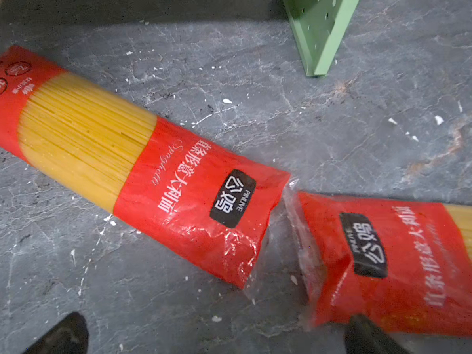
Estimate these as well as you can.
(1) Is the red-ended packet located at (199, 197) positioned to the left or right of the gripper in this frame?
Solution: Left
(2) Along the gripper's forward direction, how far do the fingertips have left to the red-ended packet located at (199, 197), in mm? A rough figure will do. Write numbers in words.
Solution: Ninety-five millimetres
